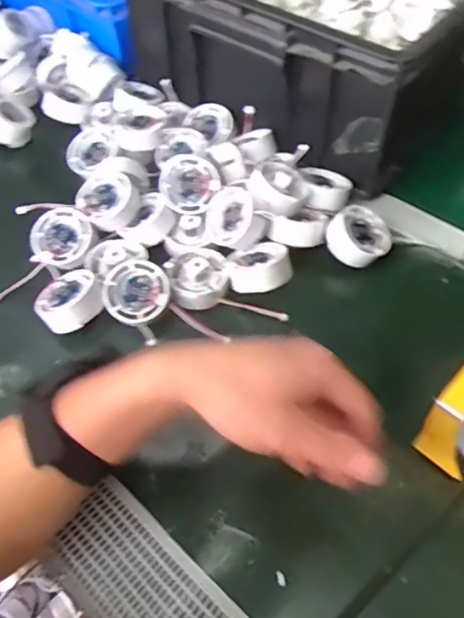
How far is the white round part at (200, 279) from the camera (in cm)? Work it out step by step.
Endpoints: (170, 279), (228, 279)
Actual size ≈ 5.4 cm
Size in the image = 228 - 170 = 58 px
Focal length ≈ 570 px
Depth = focal length * actual size / size in the image = 570 * 5.4 / 58 = 53.1 cm
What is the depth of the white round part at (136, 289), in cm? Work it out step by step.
Endpoints: (102, 293), (171, 293)
Actual size ≈ 6.1 cm
Size in the image = 171 - 102 = 69 px
Depth = focal length * actual size / size in the image = 570 * 6.1 / 69 = 50.4 cm
